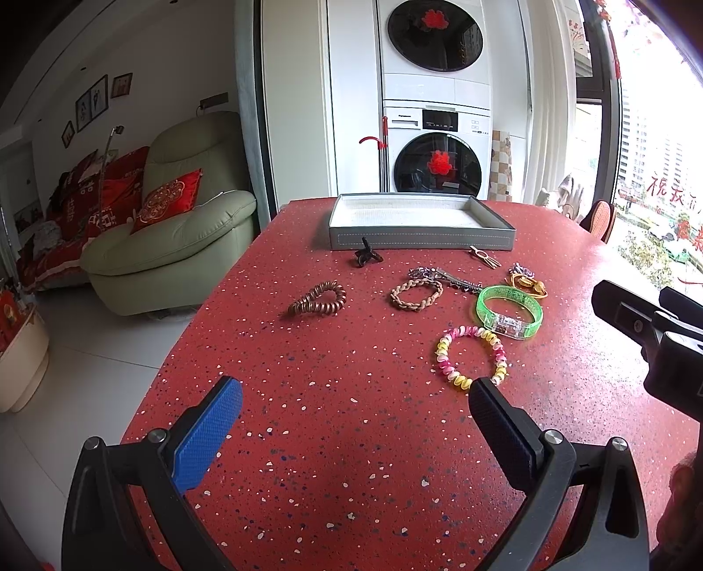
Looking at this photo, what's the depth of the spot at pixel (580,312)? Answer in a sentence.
From the viewpoint of this photo, the spot at pixel (580,312) is 24.8 cm away.

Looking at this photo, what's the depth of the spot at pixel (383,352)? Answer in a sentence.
From the viewpoint of this photo, the spot at pixel (383,352) is 22.6 cm away.

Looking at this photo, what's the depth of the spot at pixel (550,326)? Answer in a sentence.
From the viewpoint of this photo, the spot at pixel (550,326) is 23.5 cm away.

